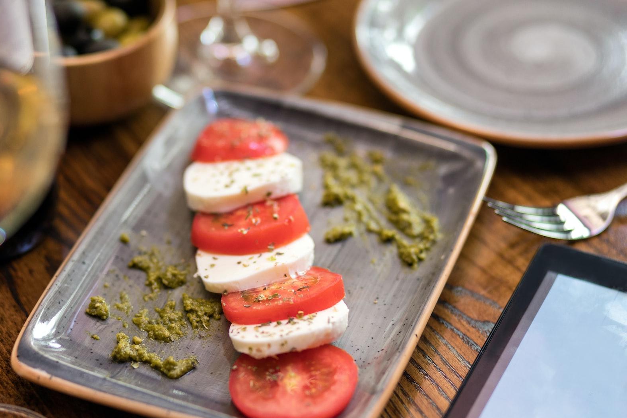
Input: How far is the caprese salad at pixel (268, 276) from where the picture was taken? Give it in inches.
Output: 21 inches
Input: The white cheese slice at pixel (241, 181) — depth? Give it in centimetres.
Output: 57 centimetres
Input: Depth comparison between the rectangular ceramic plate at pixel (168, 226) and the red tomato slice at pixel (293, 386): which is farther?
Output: the rectangular ceramic plate
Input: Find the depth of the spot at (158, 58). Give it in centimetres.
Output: 63 centimetres
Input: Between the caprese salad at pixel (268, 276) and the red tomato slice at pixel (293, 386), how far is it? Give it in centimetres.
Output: 7 centimetres
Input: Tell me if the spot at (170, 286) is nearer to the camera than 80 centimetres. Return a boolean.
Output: true
